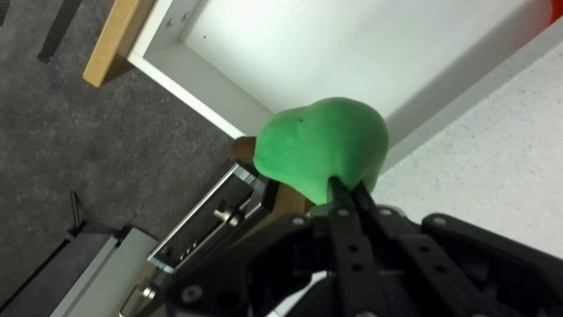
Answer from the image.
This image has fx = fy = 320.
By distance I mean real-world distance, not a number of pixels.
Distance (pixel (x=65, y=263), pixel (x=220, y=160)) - 1.279 metres
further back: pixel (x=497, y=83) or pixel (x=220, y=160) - pixel (x=220, y=160)
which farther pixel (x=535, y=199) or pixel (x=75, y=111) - pixel (x=75, y=111)
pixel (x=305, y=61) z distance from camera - 0.409 metres
